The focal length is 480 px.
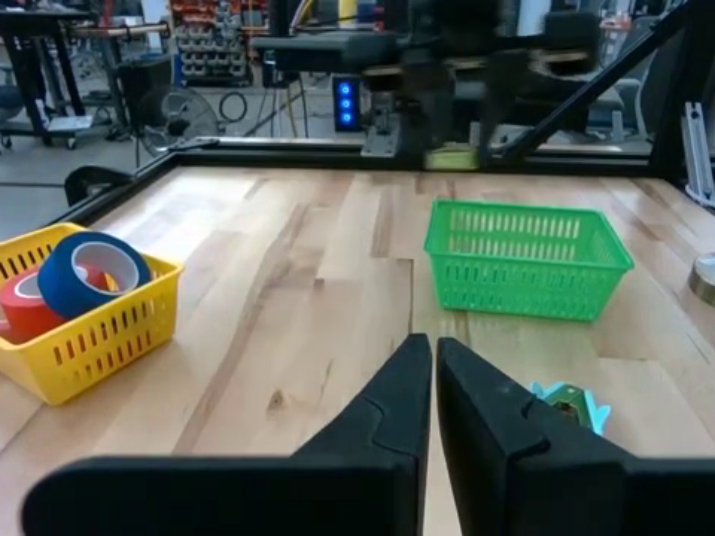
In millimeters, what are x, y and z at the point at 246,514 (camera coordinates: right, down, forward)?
(-8, 18, 36)

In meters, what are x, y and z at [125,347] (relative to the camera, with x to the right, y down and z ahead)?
(-0.153, 0.053, 0.329)

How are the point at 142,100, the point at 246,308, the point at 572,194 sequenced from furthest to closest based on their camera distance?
the point at 142,100, the point at 572,194, the point at 246,308

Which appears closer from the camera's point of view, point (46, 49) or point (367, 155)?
point (367, 155)

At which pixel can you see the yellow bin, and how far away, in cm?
(72, 350), 29.5 cm

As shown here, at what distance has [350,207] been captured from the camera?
1.900 ft

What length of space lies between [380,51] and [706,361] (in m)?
0.327

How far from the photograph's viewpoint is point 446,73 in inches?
14.11

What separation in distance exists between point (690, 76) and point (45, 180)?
3050mm

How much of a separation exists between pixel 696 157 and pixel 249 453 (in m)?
0.671

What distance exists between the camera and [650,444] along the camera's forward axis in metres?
0.260

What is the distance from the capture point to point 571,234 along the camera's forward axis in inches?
17.50

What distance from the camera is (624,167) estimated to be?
2.292ft

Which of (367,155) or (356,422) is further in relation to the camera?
(367,155)

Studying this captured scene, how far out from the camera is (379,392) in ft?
0.249

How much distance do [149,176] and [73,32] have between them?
3028mm

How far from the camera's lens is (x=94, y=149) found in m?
3.208

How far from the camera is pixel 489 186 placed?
0.648 m
